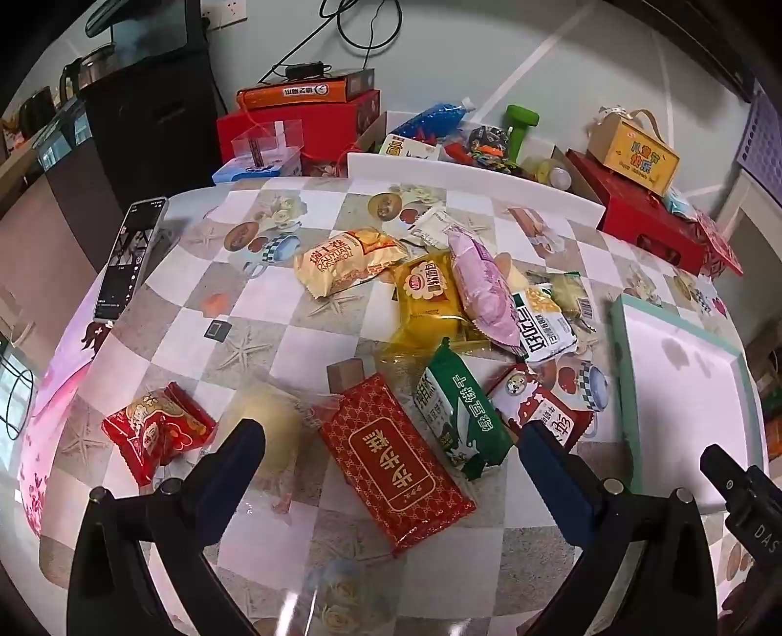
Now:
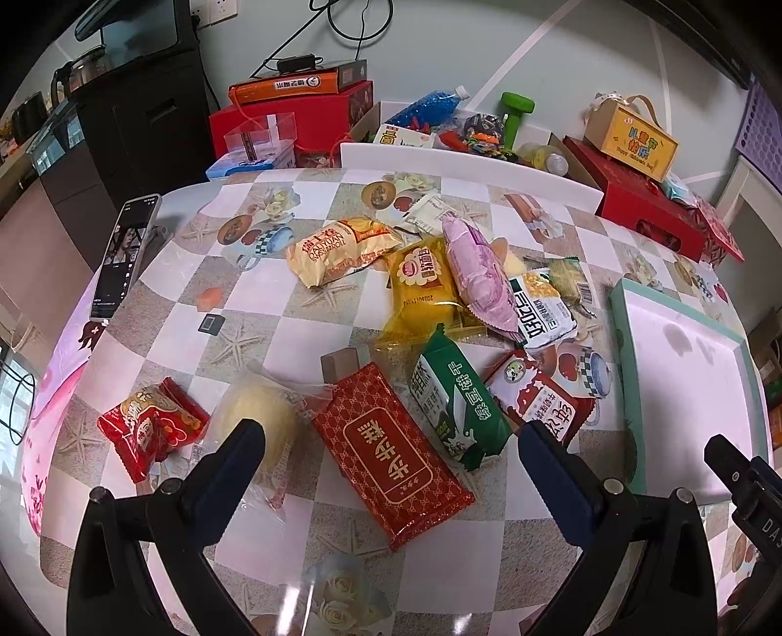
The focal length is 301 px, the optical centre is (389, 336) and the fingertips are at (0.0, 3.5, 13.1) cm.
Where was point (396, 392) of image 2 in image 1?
[400, 402]
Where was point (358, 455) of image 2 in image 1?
[363, 463]
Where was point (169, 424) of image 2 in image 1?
[175, 429]
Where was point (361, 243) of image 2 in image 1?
[369, 255]
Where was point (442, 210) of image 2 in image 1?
[447, 223]
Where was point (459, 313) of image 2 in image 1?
[463, 327]
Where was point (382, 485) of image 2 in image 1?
[386, 493]
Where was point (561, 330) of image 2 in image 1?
[561, 344]
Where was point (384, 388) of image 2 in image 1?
[389, 398]
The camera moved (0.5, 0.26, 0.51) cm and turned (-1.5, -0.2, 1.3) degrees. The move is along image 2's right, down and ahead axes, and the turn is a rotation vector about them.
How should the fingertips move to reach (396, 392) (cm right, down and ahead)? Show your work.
In image 1: (400, 402)
Lens distortion: small
Corrected for the turn = (400, 402) rotated by (1.5, 0.2, -1.3) degrees = (402, 394)
Disparity in x = 402 - 396 = 6 px, too small to triangulate
Depth ≈ 20.8 cm
Right of the camera = (x - centre x) × depth / focal length = (396 - 389) × 20.8 / 301 = 0.5 cm
Down from the camera = (y - centre y) × depth / focal length = (392 - 336) × 20.8 / 301 = 3.9 cm
Offset = (right, down, depth) - fingertips = (0.5, 3.9, 20.8) - (0.0, 3.5, 13.1) = (0.5, 0.4, 7.7) cm
Is that point where the fingertips would close? no
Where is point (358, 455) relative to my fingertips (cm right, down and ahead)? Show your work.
In image 1: (363, 463)
Lens distortion: small
Corrected for the turn = (363, 463) rotated by (1.5, 0.2, -1.3) degrees = (367, 454)
Disparity in x = 367 - 358 = 9 px, too small to triangulate
Depth ≈ 17.4 cm
Right of the camera ≈ -1.9 cm
Down from the camera ≈ 7.3 cm
Offset = (right, down, depth) - fingertips = (-1.9, 7.3, 17.4) - (0.0, 3.5, 13.1) = (-1.9, 3.8, 4.3) cm
Is that point where the fingertips would close? no
